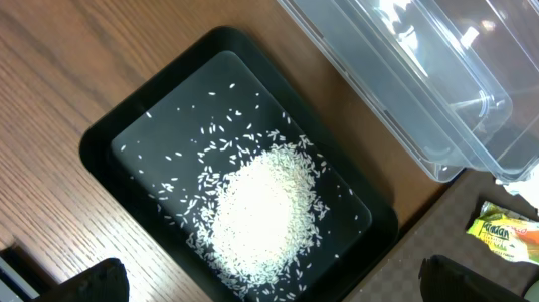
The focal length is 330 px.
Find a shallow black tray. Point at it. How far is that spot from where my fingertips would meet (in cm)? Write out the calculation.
Where the fingertips would meet: at (268, 274), depth ≈ 9.5 cm
Shallow black tray: at (360, 239), depth ≈ 35.6 cm
Ahead = object depth - fingertip depth = 35.6 - 9.5 = 26.1 cm
Right of the fingertips ≈ 9.8 cm
Down from the fingertips ≈ 5.4 cm
Straight-line distance = √(ahead² + right² + down²) = √(26.1² + 9.8² + 5.4²) = 28.4 cm
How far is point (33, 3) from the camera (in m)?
0.31
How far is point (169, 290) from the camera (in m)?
0.33
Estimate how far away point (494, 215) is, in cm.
37.6
